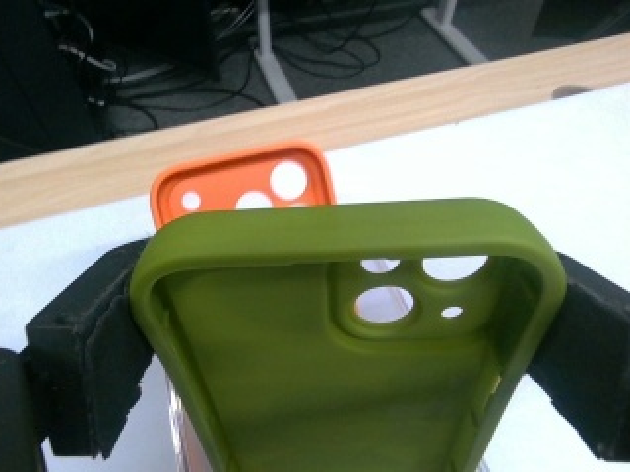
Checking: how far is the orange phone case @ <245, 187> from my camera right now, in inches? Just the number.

7.1

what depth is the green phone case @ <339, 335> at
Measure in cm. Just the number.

8.8

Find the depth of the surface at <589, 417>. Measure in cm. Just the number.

7.3

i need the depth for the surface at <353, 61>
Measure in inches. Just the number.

64.3

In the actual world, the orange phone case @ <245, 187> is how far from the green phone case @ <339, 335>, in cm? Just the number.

10.8

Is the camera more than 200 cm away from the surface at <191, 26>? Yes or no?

no

